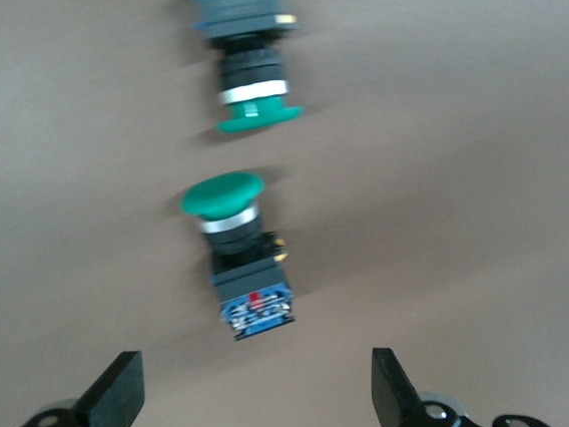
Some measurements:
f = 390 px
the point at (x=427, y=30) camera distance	19.7 centimetres
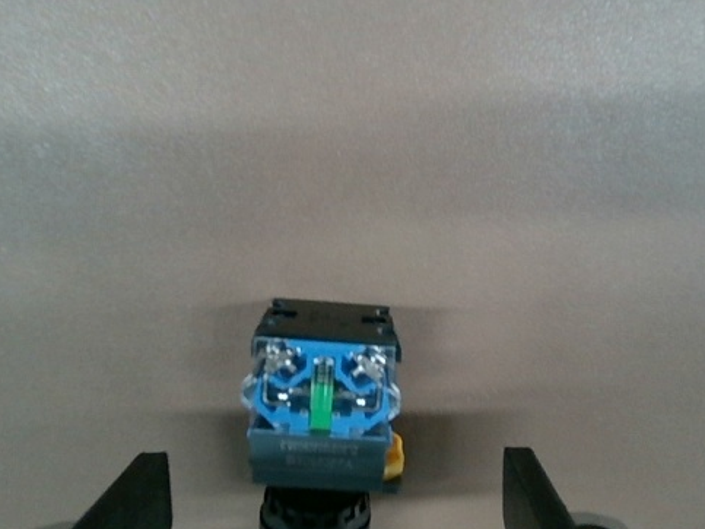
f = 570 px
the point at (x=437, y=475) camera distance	16.9 centimetres
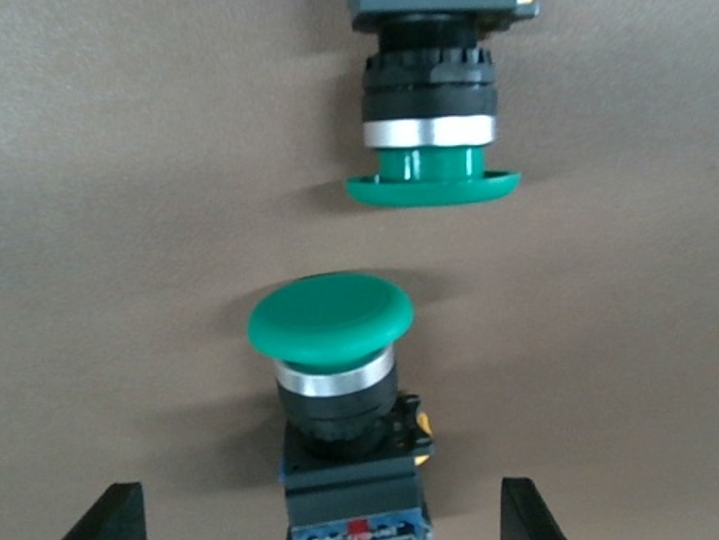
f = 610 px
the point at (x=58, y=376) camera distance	16.1 centimetres
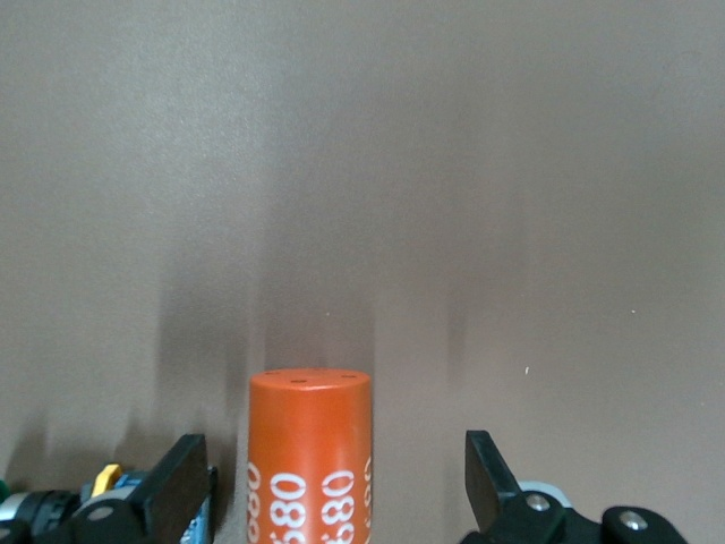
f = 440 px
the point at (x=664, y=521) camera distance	9.6 centimetres
